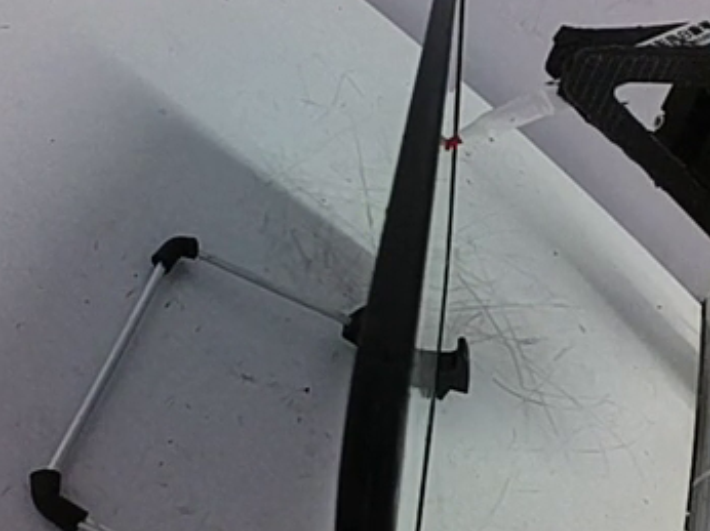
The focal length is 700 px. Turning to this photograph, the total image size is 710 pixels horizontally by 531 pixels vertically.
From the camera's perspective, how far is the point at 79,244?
313 millimetres

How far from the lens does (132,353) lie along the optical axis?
292mm

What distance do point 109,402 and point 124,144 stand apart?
0.164 meters

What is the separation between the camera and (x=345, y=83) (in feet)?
1.859

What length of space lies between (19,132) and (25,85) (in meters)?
0.044

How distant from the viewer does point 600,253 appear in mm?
617

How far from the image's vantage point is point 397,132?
55.3 centimetres

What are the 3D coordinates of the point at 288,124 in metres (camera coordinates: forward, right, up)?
(0.476, -0.046, 0.098)

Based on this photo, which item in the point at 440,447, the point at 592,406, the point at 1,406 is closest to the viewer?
the point at 1,406

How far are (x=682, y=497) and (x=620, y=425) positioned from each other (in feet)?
0.237

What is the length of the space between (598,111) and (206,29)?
0.381 metres

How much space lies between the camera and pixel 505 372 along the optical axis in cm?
42.7

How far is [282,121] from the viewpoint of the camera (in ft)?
1.555

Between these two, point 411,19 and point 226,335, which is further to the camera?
point 411,19

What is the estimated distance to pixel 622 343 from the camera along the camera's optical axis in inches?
21.01

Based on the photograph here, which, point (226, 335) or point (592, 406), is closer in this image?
point (226, 335)

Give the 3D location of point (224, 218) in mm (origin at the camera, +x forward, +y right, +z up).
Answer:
(379, -72, 26)

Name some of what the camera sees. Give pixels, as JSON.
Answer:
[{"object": "wire stand", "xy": [107, 370]}]
